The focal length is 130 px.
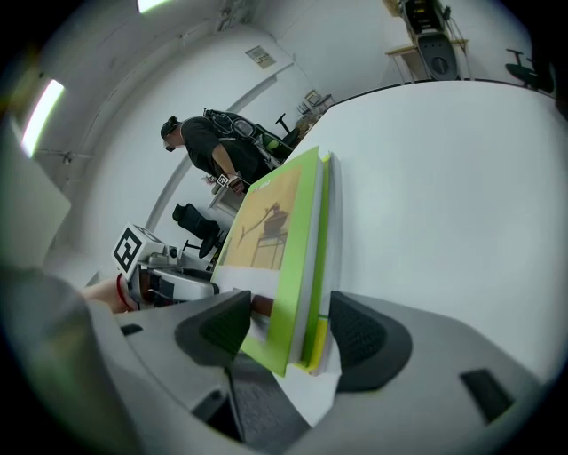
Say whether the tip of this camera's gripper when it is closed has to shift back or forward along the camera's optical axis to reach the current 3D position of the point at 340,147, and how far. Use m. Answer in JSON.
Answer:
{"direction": "forward", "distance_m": 0.115}

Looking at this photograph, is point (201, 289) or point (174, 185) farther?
point (174, 185)

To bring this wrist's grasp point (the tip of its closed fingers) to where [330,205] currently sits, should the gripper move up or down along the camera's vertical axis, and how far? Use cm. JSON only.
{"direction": "up", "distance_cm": 7.1}

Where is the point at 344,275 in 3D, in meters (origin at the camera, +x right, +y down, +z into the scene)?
(0.053, 0.046, 0.118)

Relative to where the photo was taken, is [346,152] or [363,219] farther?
[346,152]

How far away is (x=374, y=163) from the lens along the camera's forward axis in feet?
0.501

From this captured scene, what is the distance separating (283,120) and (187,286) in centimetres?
323.9

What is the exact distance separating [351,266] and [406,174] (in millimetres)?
120

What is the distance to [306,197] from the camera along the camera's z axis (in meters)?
0.110

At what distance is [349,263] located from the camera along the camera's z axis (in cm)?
12.0

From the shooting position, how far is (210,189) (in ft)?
7.105

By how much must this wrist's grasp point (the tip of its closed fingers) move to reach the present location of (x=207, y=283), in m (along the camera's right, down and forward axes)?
(-0.090, 0.013, 0.030)

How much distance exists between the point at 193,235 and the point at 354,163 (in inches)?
110.29

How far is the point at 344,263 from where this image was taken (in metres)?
0.123

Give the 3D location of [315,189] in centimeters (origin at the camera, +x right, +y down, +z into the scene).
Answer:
(2.2, -3.1, 11.0)

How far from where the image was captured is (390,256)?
97 mm

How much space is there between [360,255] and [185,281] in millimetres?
188

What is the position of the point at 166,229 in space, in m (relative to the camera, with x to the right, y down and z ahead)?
(-2.235, 0.054, 1.935)

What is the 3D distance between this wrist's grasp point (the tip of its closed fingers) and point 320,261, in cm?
4.2

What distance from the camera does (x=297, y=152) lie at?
13.36 inches

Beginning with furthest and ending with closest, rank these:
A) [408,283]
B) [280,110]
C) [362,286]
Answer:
[280,110] > [362,286] > [408,283]

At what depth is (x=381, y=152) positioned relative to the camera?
0.152 metres

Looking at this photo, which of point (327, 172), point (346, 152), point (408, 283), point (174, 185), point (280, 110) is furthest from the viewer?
point (280, 110)

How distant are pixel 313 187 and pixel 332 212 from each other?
0.086ft

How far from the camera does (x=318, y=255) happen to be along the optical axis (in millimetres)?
114

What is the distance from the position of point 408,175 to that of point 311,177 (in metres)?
0.113
